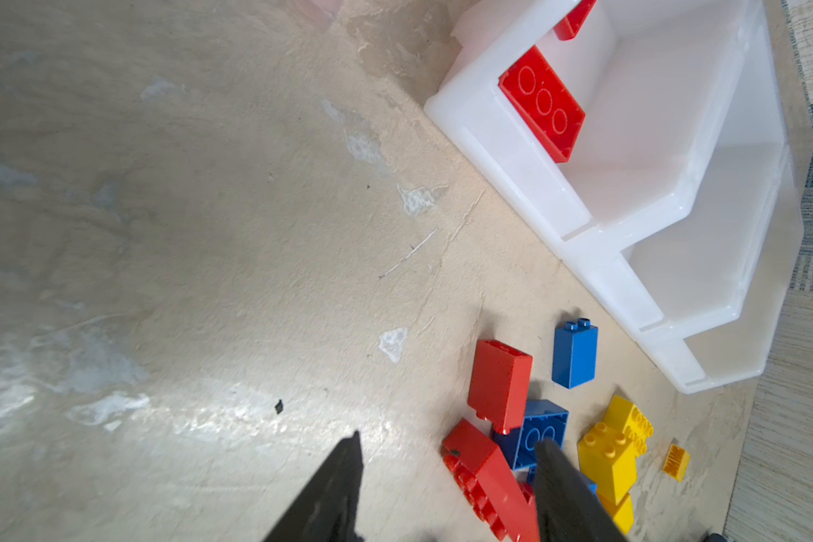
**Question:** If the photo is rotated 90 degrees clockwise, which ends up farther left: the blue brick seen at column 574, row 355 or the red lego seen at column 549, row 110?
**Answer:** the blue brick

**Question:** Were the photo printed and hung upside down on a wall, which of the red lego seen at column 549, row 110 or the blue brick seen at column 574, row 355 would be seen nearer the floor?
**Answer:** the red lego

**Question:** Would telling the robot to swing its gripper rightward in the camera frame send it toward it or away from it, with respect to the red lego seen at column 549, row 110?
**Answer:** toward it

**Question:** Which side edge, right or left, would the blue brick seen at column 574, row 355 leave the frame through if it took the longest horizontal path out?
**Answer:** left

